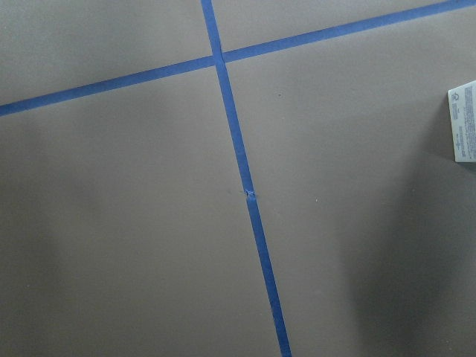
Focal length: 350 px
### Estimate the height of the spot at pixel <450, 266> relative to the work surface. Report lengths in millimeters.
0 millimetres.

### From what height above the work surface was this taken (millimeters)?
339 millimetres.

